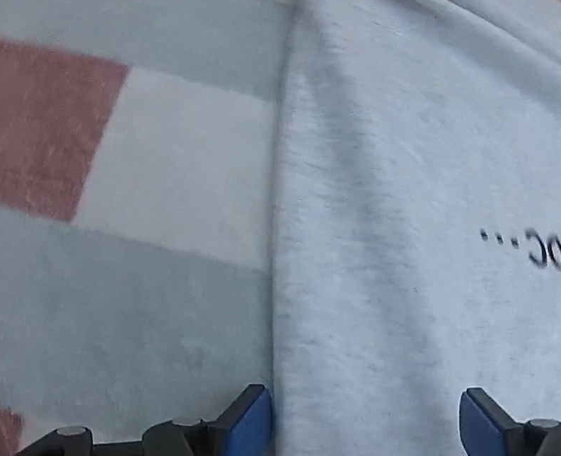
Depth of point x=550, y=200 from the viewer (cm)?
21.2cm
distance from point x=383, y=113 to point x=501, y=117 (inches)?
2.7in
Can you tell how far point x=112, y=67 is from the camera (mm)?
182mm
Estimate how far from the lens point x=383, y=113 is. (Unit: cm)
19.7cm
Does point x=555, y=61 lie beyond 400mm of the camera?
no
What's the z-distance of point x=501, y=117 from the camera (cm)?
22.4cm
